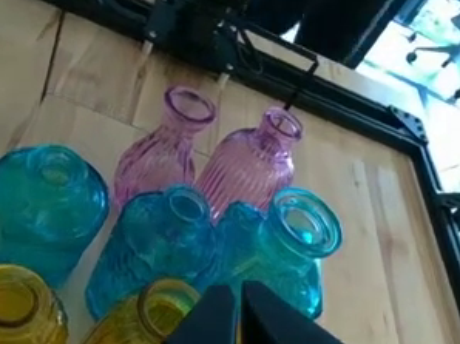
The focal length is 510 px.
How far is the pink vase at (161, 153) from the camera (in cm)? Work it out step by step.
Physical size ~ 4.7 cm
Edge pixels: (140, 139), (194, 176)
Size in pixels = sqrt((194 - 140)**2 + (176 - 139)**2) = 65 px
Distance from the camera = focal length * physical size / size in pixels = 510 * 4.7 / 65 = 36.9 cm
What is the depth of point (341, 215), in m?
0.592
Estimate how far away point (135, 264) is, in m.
0.289
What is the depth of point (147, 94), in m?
0.591
